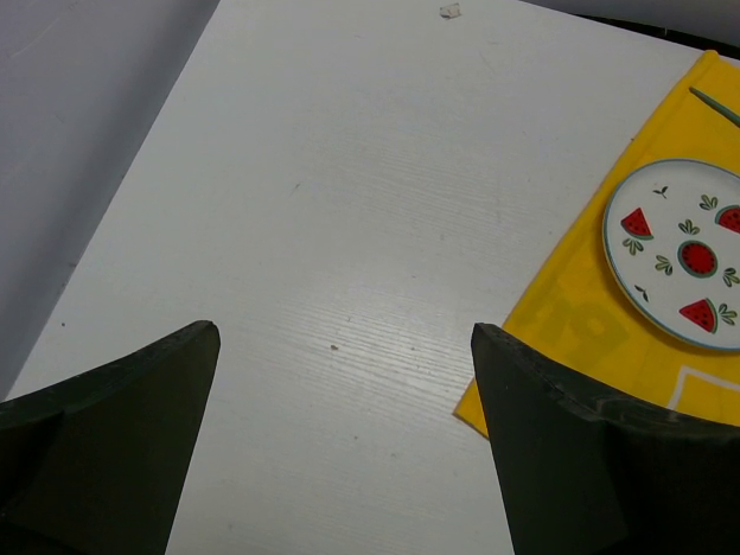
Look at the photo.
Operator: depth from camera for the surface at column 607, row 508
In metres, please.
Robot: 0.068
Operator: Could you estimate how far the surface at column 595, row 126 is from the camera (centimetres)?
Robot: 52.9
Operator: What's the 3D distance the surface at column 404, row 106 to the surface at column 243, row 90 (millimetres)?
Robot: 179
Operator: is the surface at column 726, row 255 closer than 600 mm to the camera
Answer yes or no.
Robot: yes
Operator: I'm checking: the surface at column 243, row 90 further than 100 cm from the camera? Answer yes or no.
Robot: no
